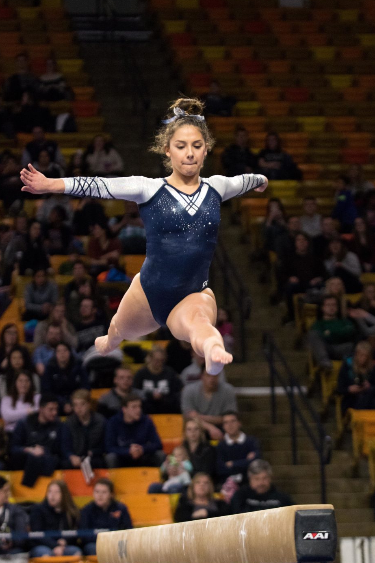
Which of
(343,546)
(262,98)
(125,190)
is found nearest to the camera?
(125,190)

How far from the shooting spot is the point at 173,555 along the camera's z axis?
7695 mm

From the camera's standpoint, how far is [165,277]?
8.33 meters

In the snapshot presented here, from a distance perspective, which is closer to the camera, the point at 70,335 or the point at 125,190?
the point at 125,190

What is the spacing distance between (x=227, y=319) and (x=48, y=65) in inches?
317

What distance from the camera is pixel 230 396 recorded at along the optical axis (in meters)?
17.4

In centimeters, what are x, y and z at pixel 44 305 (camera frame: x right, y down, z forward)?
(-138, 23, 1884)

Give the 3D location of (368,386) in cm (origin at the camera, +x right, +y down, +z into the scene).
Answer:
(167, 97, 1816)

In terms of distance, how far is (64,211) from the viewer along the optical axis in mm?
21234

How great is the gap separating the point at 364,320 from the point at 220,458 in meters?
3.90

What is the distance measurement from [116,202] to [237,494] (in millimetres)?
8945

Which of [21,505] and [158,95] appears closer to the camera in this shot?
[21,505]

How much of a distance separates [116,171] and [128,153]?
4.23 m

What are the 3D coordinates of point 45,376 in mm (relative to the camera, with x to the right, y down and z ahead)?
(-1254, 841, 17337)

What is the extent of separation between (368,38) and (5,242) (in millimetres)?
12889

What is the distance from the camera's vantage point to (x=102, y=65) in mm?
31291

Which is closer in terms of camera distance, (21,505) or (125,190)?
(125,190)

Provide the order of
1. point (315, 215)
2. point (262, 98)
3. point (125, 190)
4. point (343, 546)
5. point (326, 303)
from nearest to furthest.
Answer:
point (125, 190)
point (343, 546)
point (326, 303)
point (315, 215)
point (262, 98)

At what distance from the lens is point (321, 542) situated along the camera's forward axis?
563cm

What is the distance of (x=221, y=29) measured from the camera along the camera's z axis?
103 feet

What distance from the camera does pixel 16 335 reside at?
17.6 meters

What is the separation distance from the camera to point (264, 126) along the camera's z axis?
27277 millimetres

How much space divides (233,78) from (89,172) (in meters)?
7.03
